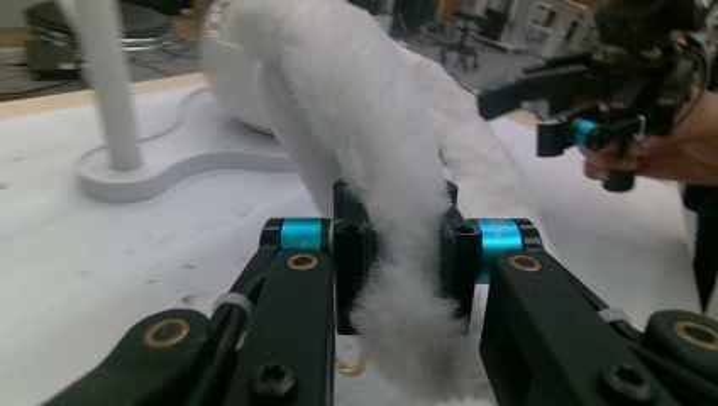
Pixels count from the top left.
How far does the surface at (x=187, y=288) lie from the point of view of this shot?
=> I'd say 20.1 cm.
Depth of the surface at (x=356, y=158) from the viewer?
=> I'd say 9.9 cm.
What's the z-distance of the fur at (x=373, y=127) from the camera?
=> Its depth is about 9.8 cm.
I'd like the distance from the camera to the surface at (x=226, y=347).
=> It's about 6.0 cm away.
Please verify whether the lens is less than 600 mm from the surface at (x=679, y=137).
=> Yep
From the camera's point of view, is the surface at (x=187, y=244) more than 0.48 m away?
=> Nope
